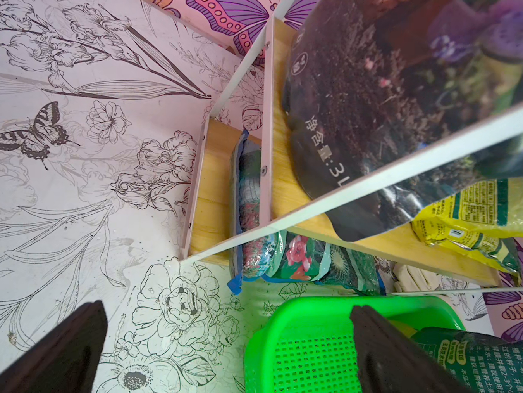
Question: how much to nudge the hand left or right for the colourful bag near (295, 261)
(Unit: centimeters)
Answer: Right: 7.6 cm

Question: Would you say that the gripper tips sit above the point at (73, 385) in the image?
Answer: Yes

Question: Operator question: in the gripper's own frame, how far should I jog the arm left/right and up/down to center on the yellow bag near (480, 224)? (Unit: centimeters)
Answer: Right: 19.9 cm, down: 3.9 cm

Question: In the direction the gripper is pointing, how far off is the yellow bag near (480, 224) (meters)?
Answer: 0.103 m

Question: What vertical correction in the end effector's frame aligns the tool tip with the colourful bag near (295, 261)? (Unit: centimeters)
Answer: Down: 13.2 cm

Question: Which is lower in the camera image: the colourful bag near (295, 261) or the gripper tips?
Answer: The gripper tips

